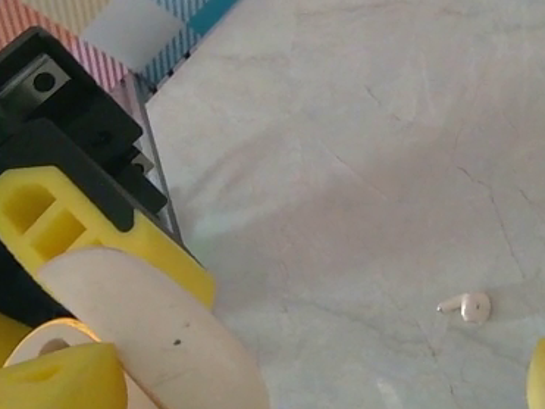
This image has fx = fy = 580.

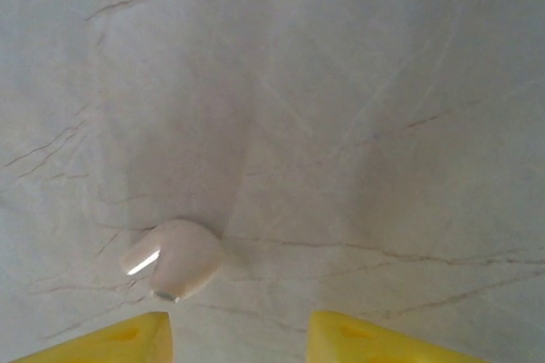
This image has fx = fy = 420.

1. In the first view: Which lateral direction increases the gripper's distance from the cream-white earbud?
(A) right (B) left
B
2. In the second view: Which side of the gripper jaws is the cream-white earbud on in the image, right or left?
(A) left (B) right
A
